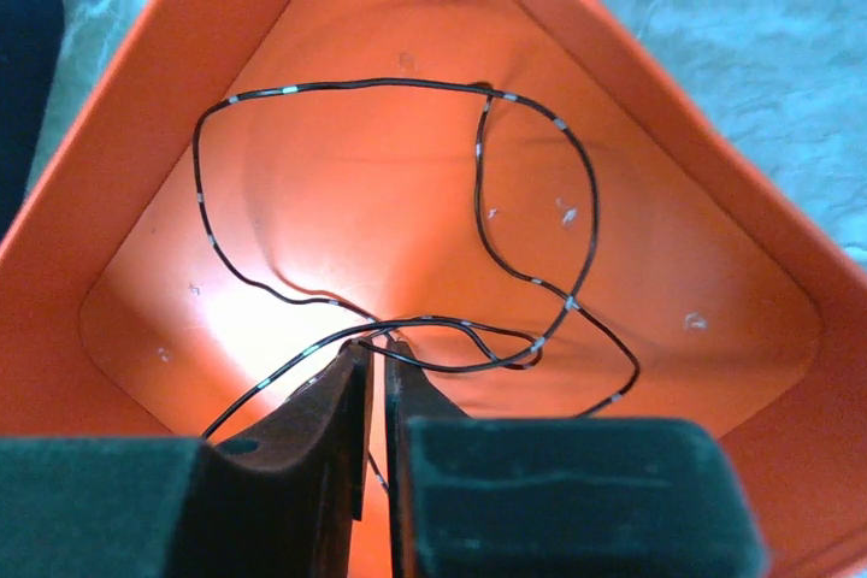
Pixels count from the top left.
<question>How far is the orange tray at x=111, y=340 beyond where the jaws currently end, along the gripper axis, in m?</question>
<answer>0.023 metres</answer>
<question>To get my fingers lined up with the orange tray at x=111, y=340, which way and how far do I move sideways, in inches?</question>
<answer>left: 3.8 inches</answer>
